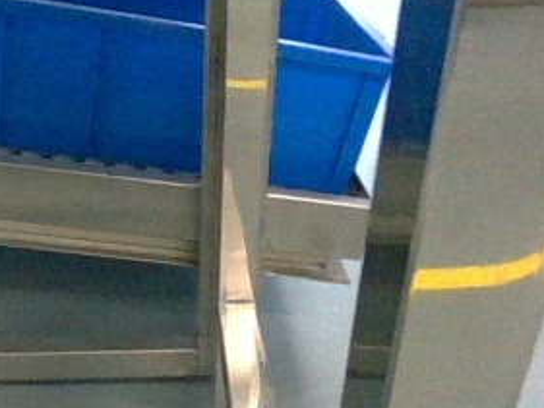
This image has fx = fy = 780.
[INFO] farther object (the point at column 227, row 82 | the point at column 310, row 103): the point at column 310, row 103
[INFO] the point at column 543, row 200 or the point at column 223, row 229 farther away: the point at column 223, row 229
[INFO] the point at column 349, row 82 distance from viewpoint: 0.886 m
